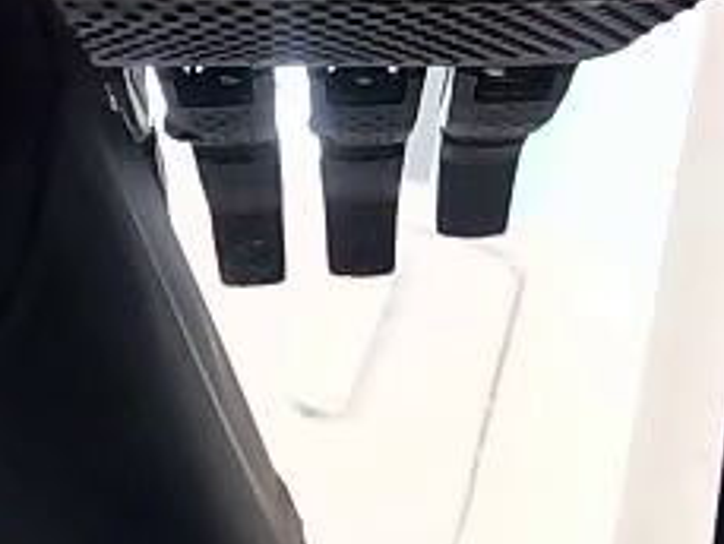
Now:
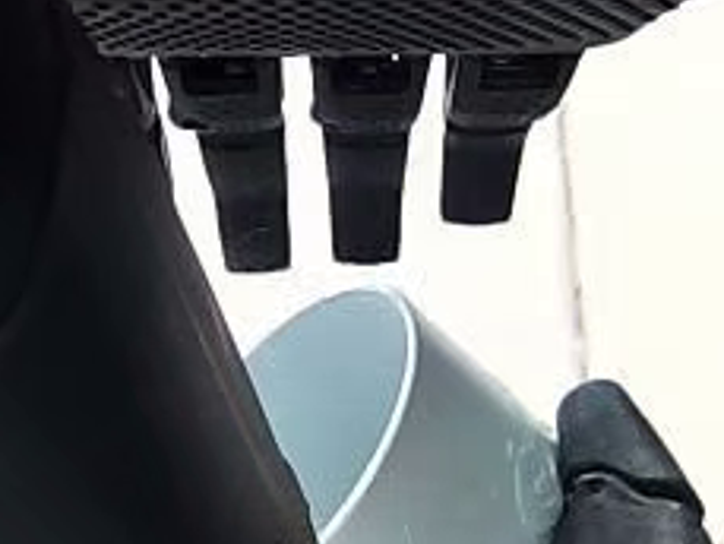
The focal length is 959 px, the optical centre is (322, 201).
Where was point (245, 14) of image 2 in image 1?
on the gripper
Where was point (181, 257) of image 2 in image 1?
on the gripper
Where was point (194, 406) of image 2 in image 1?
on the gripper
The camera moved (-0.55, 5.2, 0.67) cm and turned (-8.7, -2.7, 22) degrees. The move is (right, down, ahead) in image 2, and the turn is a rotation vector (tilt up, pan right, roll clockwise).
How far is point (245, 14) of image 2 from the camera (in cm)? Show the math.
Match in image 1: it moves with the camera, so can't triangulate
Estimated depth ≈ 8.6 cm
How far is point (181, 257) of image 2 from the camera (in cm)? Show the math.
Match in image 1: it moves with the camera, so can't triangulate
Estimated depth ≈ 7.1 cm
